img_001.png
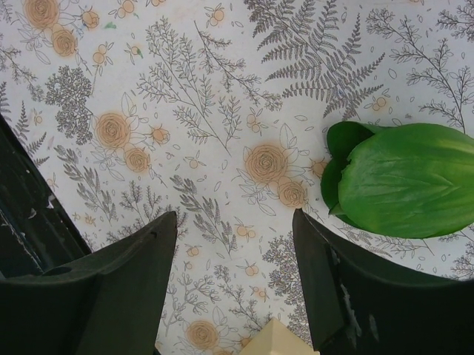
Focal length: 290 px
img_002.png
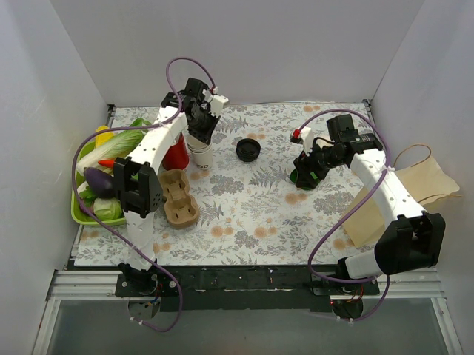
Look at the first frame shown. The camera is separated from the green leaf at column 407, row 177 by 22 cm.
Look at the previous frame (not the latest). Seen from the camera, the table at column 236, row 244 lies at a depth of 32 cm.
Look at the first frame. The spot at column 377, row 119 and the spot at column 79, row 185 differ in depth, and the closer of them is the spot at column 377, row 119.
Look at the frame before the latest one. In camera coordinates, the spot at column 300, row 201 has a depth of 30 cm.
